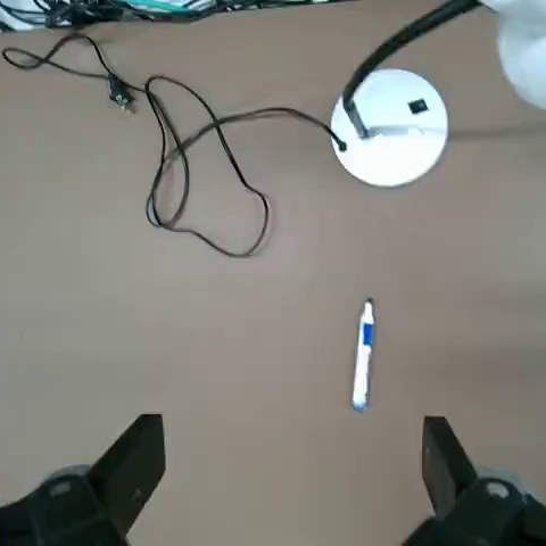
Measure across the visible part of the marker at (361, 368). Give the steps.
True size ~ 14.0 cm
Endpoints: (358, 411), (368, 298)
Size in pixels = sqrt((368 - 358)**2 + (411 - 298)**2) = 113 px
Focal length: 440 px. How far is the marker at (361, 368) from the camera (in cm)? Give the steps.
Depth = focal length * true size / size in pixels = 440 * 14.0 / 113 = 54.5 cm
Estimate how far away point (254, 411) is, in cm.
57.0
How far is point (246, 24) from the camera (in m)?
0.565
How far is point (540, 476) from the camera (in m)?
0.524
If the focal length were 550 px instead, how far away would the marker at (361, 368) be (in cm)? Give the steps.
Depth = focal length * true size / size in pixels = 550 * 14.0 / 113 = 68.1 cm
